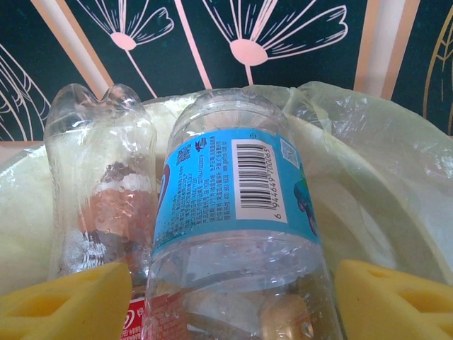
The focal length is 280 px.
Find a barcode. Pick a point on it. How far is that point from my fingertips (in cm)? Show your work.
Where the fingertips would meet: at (232, 276), depth ≈ 9.3 cm
Barcode: at (258, 200), depth ≈ 9.6 cm
Forward = object depth − fingertip depth = 9.6 − 9.3 = 0.3 cm
Right of the fingertips ≈ 0.9 cm
Down from the fingertips ≈ -2.5 cm
Straight-line distance = √(forward² + right² + down²) = √(0.3² + 0.9² + (-2.5)²) = 2.7 cm
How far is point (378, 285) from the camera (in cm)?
7.0
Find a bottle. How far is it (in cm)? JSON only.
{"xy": [238, 270], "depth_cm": 8.5}
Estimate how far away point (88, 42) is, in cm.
33.9
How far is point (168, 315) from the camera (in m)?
0.089
